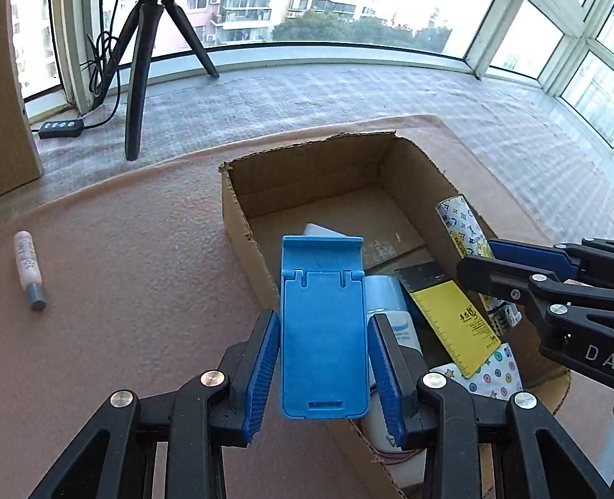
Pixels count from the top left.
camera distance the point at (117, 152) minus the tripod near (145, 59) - 1.7 inches
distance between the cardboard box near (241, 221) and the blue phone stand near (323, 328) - 3.3 inches
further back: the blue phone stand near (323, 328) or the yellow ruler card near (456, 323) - the yellow ruler card
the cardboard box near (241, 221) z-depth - 7.0 inches
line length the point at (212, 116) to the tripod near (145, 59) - 4.5 inches
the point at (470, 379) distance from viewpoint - 6.8 inches
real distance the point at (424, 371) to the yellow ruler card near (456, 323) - 5.5 inches
